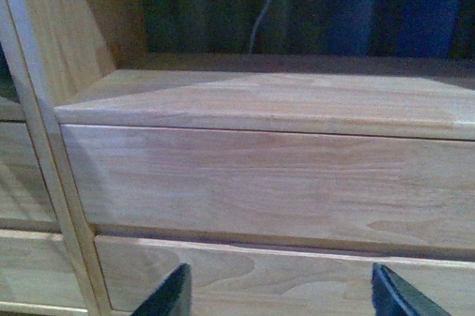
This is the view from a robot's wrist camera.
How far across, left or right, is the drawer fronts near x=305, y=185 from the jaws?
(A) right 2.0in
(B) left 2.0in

(A)

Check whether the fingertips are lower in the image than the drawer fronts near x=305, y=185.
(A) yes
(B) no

(A)

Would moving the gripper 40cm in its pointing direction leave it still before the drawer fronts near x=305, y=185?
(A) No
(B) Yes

(A)

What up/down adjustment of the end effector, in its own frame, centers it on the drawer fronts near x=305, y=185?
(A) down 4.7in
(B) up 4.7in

(A)

